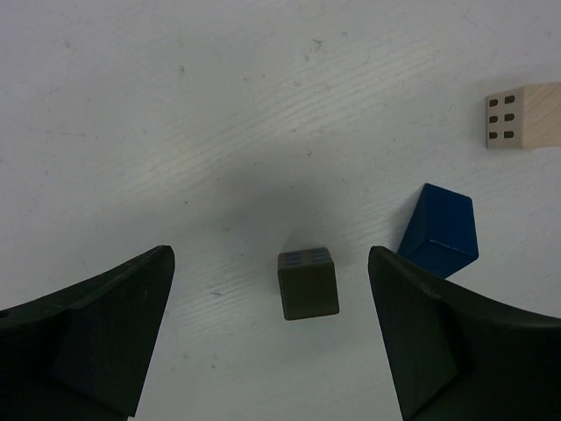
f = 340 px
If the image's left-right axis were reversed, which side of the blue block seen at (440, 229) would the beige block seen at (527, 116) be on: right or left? left
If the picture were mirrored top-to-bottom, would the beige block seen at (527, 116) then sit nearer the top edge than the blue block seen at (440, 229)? no
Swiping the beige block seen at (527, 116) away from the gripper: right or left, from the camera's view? right
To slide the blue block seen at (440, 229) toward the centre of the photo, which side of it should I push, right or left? right
